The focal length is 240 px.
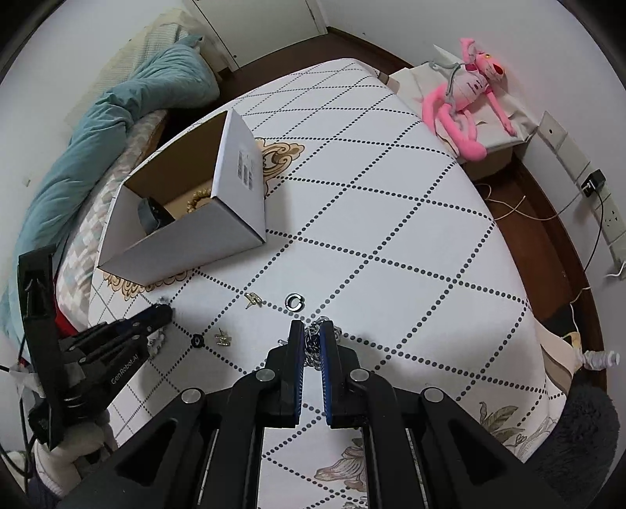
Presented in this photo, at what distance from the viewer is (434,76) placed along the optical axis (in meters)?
0.525

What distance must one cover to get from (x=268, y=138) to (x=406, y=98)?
0.554 meters

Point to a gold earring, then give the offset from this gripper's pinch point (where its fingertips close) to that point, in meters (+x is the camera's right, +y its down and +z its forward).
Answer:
[223, 339], offset (-0.074, 0.024, 0.056)

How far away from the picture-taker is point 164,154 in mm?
211

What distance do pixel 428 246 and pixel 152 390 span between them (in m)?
0.297

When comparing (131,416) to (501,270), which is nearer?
(501,270)

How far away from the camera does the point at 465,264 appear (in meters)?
0.145

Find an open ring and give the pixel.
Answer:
(294,302)

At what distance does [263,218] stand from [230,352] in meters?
0.118

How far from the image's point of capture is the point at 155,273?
21.5 centimetres

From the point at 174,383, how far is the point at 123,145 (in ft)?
2.311

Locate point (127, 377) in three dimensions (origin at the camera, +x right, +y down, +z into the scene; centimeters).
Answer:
(-12.4, 7.5, 11.5)

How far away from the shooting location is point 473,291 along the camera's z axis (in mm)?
138

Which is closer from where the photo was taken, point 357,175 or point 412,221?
point 412,221

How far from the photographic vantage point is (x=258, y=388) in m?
0.067

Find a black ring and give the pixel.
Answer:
[196, 341]

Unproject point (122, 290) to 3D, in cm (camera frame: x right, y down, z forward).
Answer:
(-26.4, 3.5, 26.1)

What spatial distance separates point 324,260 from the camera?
0.595 feet

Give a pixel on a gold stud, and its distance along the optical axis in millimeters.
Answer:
[253, 300], 187 millimeters

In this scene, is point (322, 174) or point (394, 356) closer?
point (394, 356)

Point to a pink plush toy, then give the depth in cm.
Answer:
(462, 105), 46.0 cm

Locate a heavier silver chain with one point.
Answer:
(313, 341)

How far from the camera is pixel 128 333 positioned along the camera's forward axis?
0.510 feet
